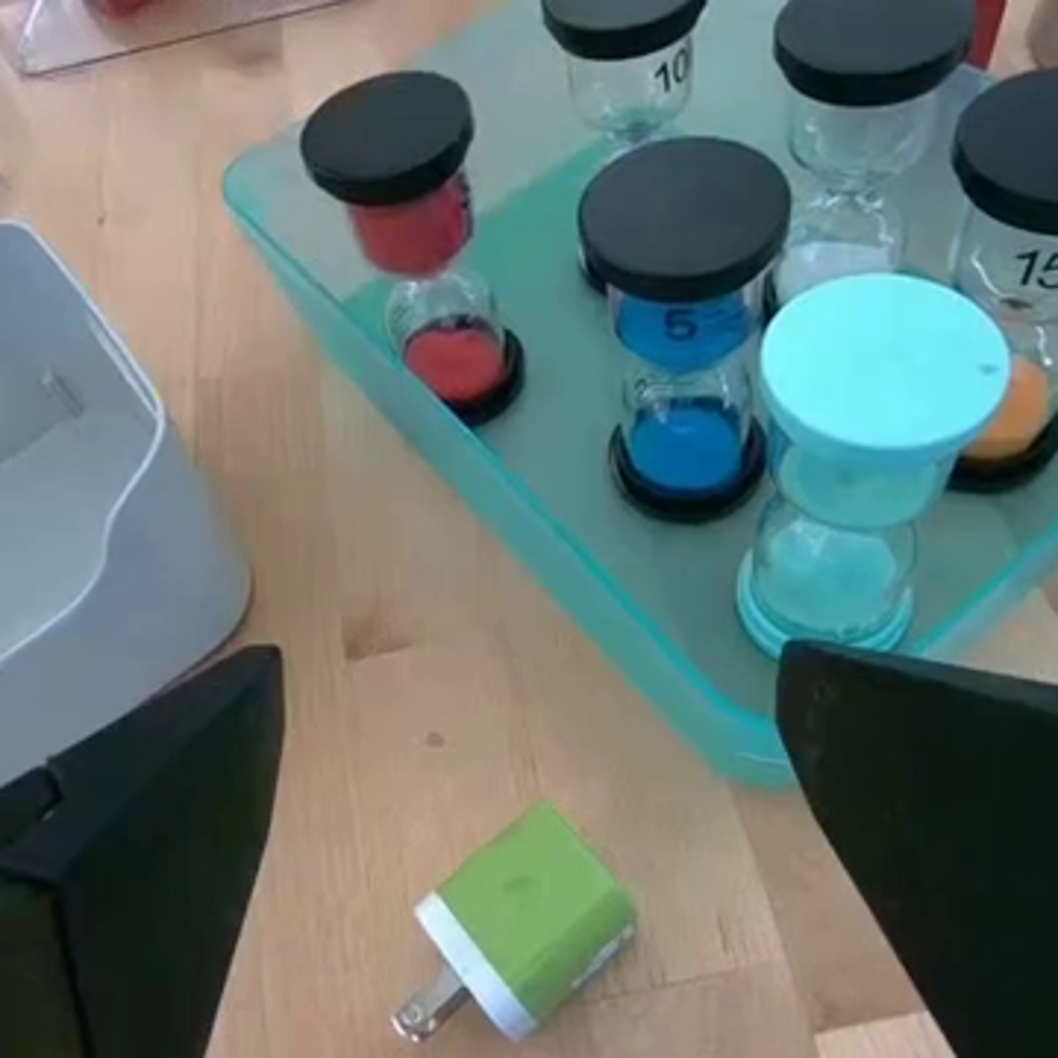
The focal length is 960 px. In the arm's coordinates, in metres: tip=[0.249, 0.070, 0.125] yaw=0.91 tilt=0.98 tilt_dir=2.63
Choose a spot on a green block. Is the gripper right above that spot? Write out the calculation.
Green block: at (518, 918)
Spot straight below the gripper: (623, 913)
Error right in the image: about -0.021 m
Error up in the image: about 0.000 m
Image right, in the arm's axes = (cos(yaw), sin(yaw)) = (cos(0.91), sin(0.91)) = (0.614, 0.790)
Image up, in the arm's axes = (-sin(yaw), cos(yaw)) = (-0.790, 0.614)
Move = error right * image right + error up * image up = -0.021 * (0.614, 0.790) + 0.000 * (-0.790, 0.614) = (-0.013, -0.017) m
New position = tip + move = (0.249, 0.070) + (-0.013, -0.017) = (0.236, 0.053) m
Distance to move = sqrt((-0.013)^2 + (-0.017)^2) = 0.021 m
Lined up (within 0.02 m)? 0.021 >= 0.02, so no
